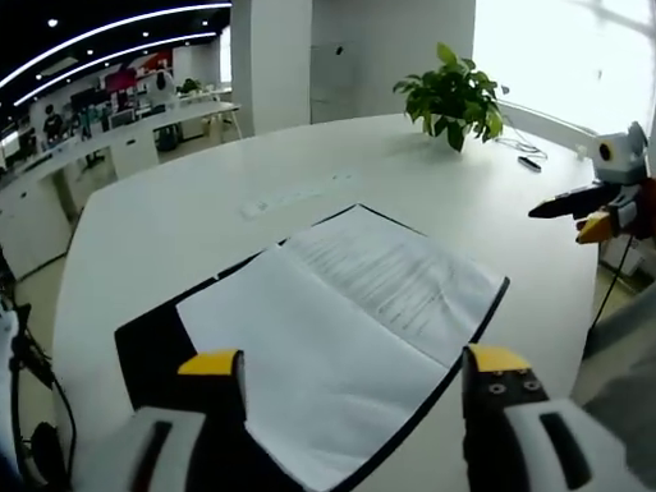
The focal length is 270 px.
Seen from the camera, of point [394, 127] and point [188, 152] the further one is point [188, 152].
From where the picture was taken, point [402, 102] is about 2.49 m away.
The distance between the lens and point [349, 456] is 0.18 m.
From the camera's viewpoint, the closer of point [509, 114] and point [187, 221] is point [187, 221].
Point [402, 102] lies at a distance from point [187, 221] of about 2.69 m.
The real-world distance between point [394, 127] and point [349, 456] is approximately 1.22 m.
